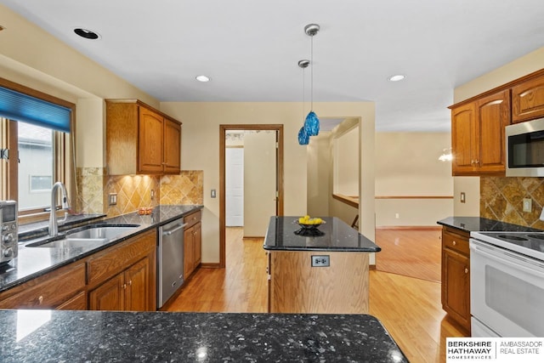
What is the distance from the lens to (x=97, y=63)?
250cm

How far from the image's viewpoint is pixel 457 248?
2.24 metres

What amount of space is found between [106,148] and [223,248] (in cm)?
202

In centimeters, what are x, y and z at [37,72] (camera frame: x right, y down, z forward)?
(-179, -83, 196)

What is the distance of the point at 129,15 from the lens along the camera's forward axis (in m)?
1.78

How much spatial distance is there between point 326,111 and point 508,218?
7.88ft

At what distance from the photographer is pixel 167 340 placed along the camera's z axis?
60cm

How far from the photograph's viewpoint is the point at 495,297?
1802 mm

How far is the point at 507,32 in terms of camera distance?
6.45 feet

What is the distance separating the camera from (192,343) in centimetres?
58

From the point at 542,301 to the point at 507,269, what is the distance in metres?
0.25

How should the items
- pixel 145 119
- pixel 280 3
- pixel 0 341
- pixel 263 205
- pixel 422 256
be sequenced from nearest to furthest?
pixel 0 341, pixel 280 3, pixel 145 119, pixel 422 256, pixel 263 205

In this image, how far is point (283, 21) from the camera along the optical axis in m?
1.85

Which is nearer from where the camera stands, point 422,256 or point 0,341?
point 0,341

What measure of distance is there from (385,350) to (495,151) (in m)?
2.48

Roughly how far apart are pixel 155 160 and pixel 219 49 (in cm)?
150

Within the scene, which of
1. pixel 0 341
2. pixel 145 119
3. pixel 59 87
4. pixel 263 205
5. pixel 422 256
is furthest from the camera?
pixel 263 205

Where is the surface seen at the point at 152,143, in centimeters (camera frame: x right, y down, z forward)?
(-138, -44, 296)

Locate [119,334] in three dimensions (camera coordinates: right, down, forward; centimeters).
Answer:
(-37, 37, 62)

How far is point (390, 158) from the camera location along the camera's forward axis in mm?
6383

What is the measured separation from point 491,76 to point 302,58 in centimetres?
203

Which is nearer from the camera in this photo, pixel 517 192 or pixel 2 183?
pixel 2 183

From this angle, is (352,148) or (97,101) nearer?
(97,101)
